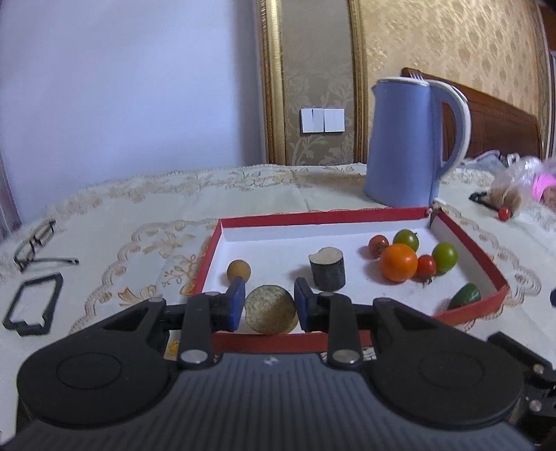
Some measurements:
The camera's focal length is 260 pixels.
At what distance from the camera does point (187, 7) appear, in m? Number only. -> 0.672
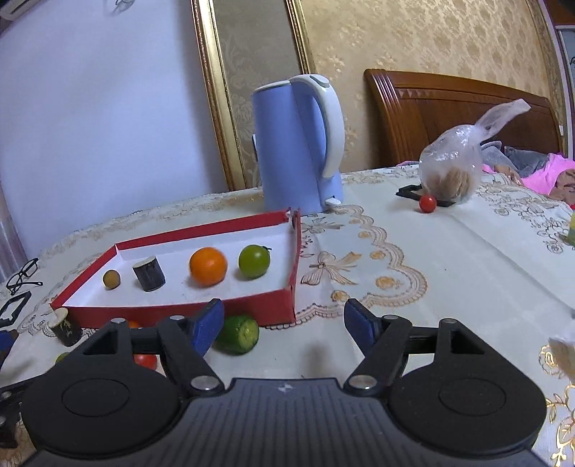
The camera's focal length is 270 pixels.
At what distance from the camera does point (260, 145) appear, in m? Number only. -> 0.441
